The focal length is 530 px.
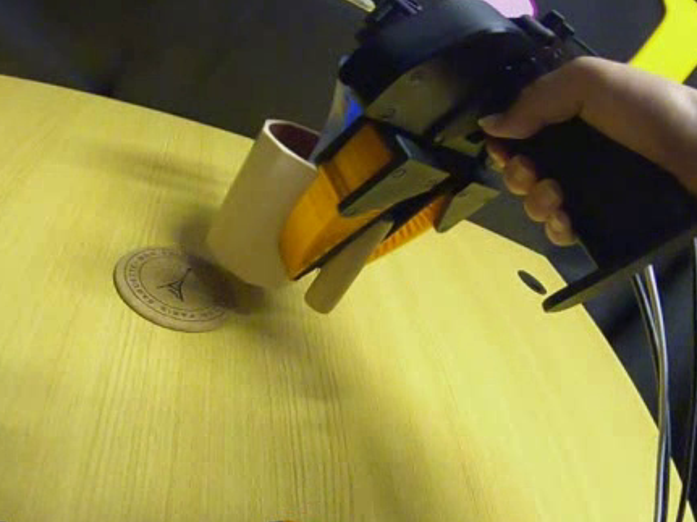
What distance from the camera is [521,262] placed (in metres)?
0.827

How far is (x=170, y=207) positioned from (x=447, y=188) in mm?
274

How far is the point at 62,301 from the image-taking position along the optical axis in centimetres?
28.9

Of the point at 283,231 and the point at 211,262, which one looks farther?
the point at 211,262

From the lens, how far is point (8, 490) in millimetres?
172

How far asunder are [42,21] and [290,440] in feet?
1.964

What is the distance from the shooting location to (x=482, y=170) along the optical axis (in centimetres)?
28.3

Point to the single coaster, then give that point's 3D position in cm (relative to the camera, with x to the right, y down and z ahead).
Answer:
[172,288], at (-12.6, 2.2, 35.6)

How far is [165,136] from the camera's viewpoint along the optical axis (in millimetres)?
584

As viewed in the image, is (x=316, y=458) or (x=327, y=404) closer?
(x=316, y=458)

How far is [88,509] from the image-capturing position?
18.8cm

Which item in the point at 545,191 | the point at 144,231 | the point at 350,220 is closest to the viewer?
the point at 545,191

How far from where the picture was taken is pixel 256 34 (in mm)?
575

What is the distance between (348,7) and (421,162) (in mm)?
433

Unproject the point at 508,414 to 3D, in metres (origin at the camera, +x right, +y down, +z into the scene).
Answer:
(0.155, 0.147, 0.439)

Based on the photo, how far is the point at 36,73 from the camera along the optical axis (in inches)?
21.54

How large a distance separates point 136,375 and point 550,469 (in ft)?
1.136

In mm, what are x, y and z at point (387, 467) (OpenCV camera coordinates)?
(34, 149, 317)
